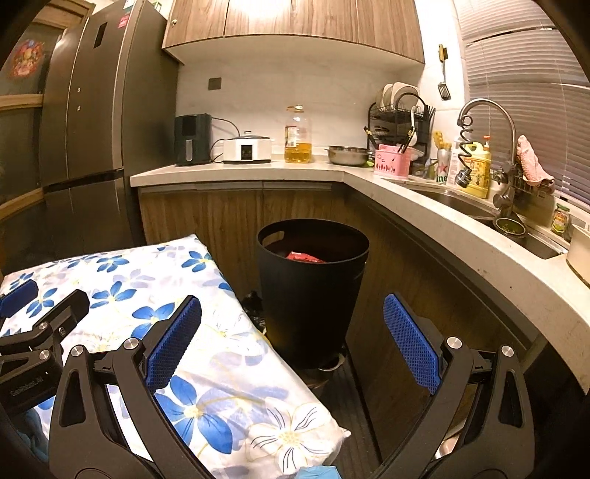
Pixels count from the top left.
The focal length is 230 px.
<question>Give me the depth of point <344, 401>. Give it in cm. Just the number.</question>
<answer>69.0</answer>
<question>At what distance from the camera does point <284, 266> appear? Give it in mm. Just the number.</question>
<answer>357</answer>
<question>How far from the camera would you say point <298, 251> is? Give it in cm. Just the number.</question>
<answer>56.0</answer>
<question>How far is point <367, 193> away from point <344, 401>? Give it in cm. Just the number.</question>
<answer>78.7</answer>
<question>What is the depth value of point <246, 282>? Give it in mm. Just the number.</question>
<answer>1093</answer>
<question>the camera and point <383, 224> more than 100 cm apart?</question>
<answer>Nope.</answer>
